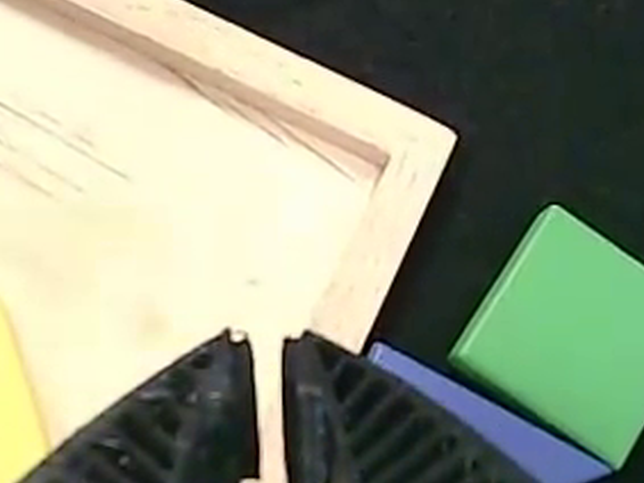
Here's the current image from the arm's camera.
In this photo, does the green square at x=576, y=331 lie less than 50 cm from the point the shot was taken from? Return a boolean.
True
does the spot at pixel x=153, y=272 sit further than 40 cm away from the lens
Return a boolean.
False
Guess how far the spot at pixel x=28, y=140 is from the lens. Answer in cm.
18.7
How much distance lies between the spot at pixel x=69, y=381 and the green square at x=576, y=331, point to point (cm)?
9.0
